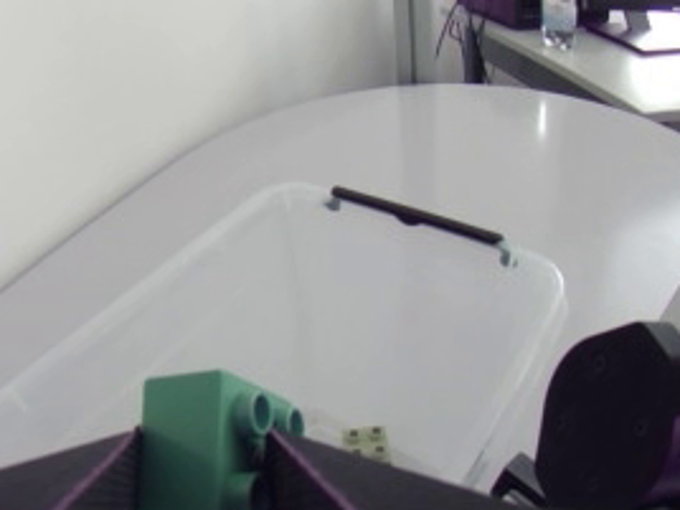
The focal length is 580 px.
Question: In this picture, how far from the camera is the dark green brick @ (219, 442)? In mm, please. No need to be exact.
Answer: 95 millimetres

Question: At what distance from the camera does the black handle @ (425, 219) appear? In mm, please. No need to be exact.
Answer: 312 millimetres

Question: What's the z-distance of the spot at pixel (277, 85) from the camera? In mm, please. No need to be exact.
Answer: 1020 millimetres

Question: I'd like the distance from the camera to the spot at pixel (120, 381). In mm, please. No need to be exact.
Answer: 274 millimetres

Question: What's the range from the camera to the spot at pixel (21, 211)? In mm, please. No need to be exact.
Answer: 581 millimetres

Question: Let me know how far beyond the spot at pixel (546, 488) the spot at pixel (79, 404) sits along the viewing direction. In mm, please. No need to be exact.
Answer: 73 millimetres

